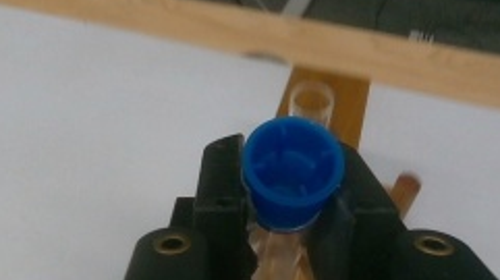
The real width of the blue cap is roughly 2 cm.
